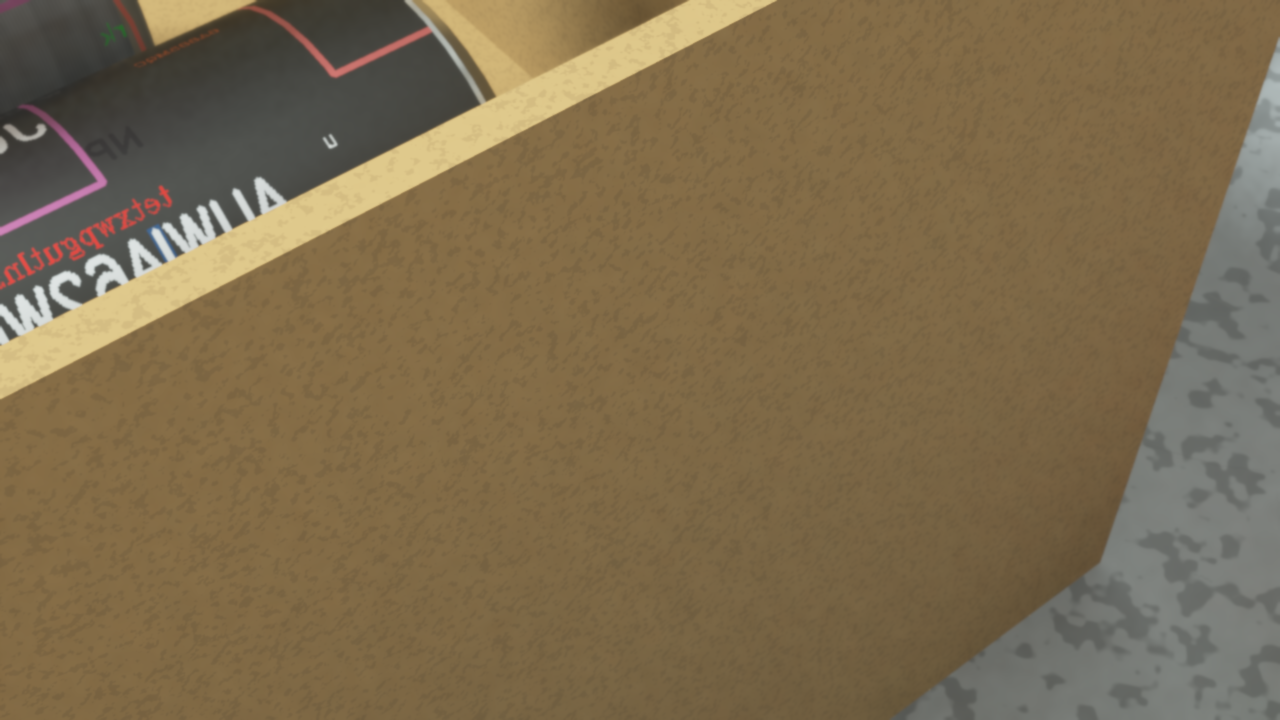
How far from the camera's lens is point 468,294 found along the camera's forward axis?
0.167 metres

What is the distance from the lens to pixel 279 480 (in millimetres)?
166

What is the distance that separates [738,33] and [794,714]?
14.3 cm

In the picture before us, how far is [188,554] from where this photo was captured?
16.4 centimetres

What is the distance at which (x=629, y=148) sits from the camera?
16.8cm

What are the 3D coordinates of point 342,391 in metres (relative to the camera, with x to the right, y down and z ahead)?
(-0.026, 0.003, 0.164)

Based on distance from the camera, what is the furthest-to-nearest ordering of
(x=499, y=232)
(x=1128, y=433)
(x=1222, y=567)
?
(x=1222, y=567)
(x=1128, y=433)
(x=499, y=232)

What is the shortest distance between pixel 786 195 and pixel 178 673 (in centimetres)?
7.5

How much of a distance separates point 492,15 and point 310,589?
25.6cm

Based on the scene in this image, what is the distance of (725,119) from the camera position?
0.175 meters

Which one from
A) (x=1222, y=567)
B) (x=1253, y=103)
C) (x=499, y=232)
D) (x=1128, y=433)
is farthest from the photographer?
(x=1222, y=567)

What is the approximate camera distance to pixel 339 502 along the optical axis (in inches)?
6.83

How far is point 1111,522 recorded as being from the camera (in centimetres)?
32.5

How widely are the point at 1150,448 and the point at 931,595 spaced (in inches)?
3.25

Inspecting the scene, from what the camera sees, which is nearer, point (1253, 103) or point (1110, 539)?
point (1253, 103)

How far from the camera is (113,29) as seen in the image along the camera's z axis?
340mm

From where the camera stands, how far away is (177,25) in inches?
16.73

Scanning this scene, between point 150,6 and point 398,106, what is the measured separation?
5.89 inches

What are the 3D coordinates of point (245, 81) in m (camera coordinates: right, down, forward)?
(-0.063, -0.045, 0.301)

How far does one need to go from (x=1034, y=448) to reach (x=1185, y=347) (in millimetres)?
103

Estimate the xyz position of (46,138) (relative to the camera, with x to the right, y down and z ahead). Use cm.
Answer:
(-9.2, -3.4, 29.2)

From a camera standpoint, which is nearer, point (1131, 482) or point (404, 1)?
point (404, 1)

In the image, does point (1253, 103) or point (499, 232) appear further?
point (1253, 103)
